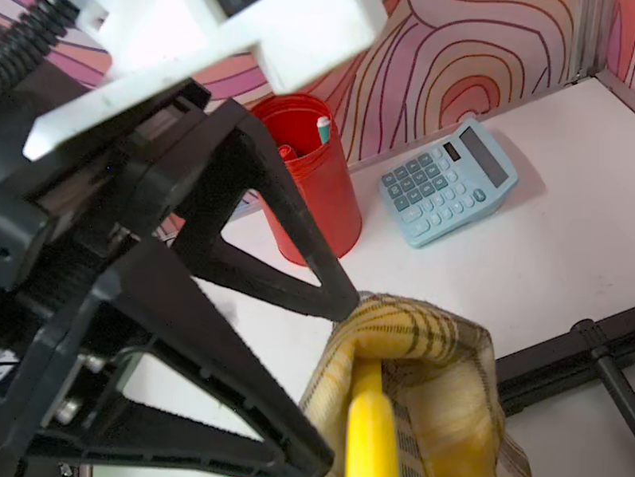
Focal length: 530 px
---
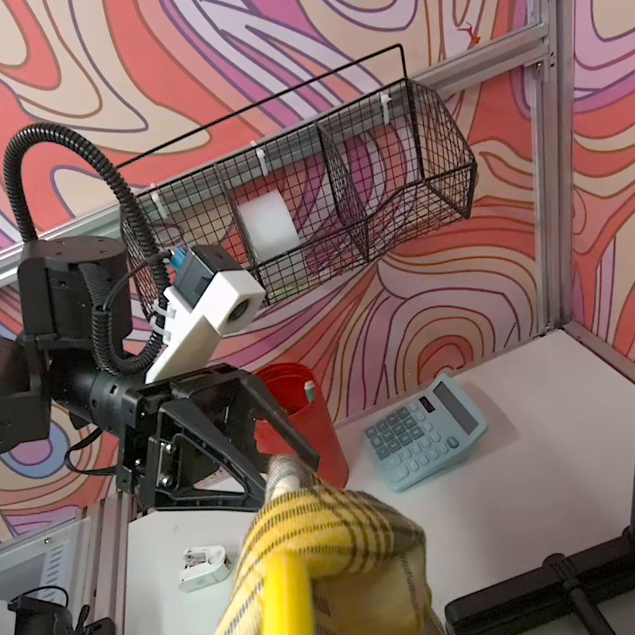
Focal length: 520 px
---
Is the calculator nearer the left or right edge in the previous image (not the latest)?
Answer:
right
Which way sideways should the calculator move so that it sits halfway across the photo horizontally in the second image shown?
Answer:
left
